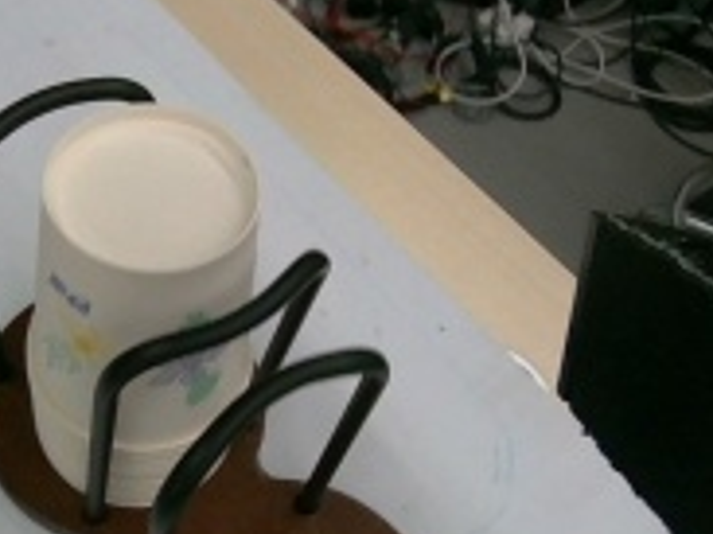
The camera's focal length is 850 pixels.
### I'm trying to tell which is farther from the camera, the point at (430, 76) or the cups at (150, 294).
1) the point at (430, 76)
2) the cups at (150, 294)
1) the point at (430, 76)

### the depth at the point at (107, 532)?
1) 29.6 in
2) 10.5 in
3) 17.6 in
2) 10.5 in

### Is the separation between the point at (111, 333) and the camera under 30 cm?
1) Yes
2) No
1) Yes

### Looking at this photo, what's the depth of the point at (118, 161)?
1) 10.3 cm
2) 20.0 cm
2) 20.0 cm

